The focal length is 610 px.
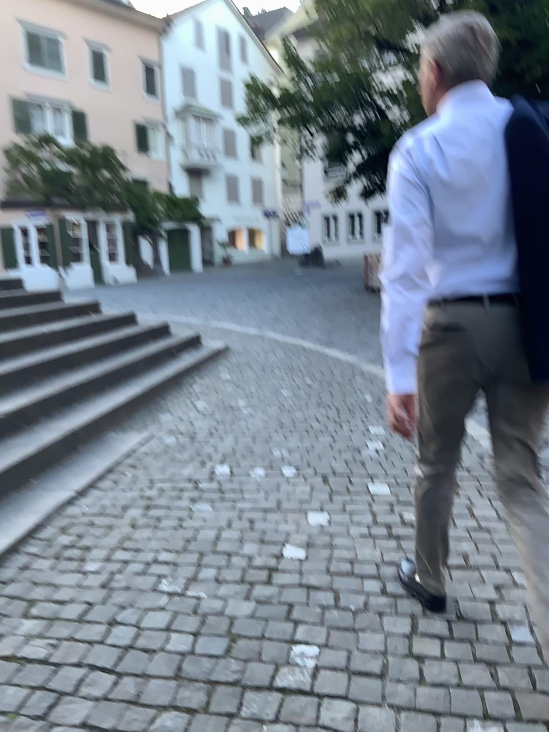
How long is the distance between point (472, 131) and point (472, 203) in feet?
0.62

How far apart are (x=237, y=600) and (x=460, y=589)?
810 mm

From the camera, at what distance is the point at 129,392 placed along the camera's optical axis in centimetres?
469

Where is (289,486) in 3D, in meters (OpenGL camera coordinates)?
(0.08, -0.67, -3.18)

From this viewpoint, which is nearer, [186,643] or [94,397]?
[186,643]

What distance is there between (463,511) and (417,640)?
0.98 meters

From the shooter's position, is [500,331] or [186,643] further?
[186,643]

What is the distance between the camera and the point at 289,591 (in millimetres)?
2215

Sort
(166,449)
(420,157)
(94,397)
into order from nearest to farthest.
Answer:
(420,157)
(166,449)
(94,397)

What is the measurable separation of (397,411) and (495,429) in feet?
1.42

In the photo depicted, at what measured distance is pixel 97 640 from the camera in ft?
6.45

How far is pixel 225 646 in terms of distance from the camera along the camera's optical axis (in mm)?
1927

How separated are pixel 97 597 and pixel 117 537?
46 cm

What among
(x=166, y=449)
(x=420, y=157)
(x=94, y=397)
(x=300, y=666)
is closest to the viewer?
(x=420, y=157)

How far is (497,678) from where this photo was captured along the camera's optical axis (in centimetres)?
178

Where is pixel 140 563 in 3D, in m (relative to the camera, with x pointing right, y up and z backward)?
(-0.53, -0.82, -2.43)

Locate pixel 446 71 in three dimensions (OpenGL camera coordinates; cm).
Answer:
(46, 76, -163)

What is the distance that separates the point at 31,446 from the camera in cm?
344

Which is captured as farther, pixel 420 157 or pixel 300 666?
pixel 300 666

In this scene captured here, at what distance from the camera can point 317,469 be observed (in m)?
3.41

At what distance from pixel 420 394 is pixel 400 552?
1.08 metres

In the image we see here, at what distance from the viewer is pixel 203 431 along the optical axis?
4109 millimetres

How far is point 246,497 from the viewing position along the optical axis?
3.06 meters
